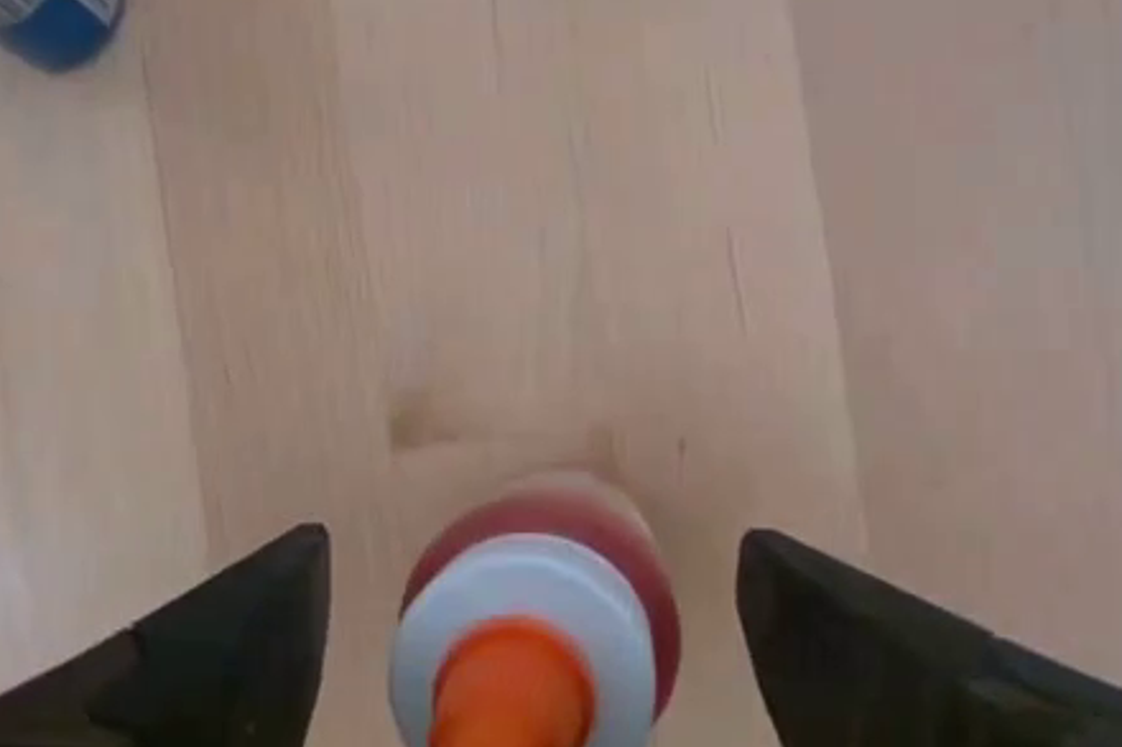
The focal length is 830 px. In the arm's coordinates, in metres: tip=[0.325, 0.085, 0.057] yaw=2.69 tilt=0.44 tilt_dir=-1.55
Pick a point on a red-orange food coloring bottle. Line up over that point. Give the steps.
Red-orange food coloring bottle: pixel (526, 651)
Where the gripper would land: (542, 581)
Gap right in the picture ≈ 0.002 m
Gap up in the picture ≈ -0.002 m
Picture right, in the arm's axes = (cos(yaw), sin(yaw)) = (cos(2.69), sin(2.69)) = (-0.900, 0.436)
Picture up, in the arm's axes = (-sin(yaw), cos(yaw)) = (-0.436, -0.900)
Move = gap right · picture right + gap up · picture up = 0.002 · (-0.900, 0.436) + (-0.002) · (-0.436, -0.900) = (-0.001, 0.003) m
Goal = tip + move = (0.325, 0.085) + (-0.001, 0.003) = (0.324, 0.088) m
Length of the move = √((-0.001)² + 0.003²) = 0.003 m
Lined up already (within 0.02 m)? 0.003 < 0.02, so yes
